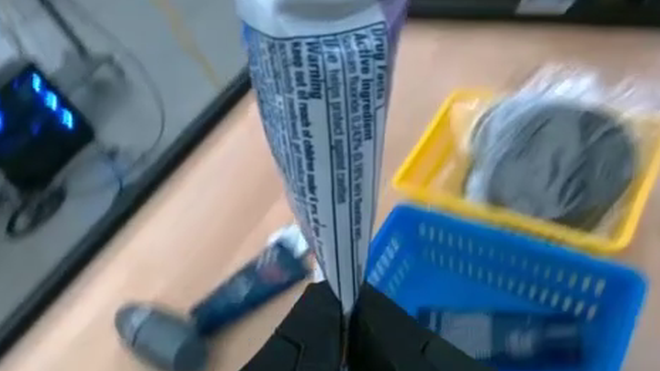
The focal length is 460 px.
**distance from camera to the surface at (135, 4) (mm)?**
It's about 3705 mm away.

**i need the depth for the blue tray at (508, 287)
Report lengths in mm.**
Roughly 320 mm from the viewpoint.

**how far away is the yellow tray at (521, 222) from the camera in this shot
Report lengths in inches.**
The camera is 11.6 in from the yellow tray at (521, 222).

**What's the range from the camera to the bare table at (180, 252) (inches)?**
It's roughly 17.6 in from the lens.

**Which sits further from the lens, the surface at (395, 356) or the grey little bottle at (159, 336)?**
The grey little bottle at (159, 336) is further.

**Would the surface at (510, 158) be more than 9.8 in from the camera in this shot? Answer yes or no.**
Yes.

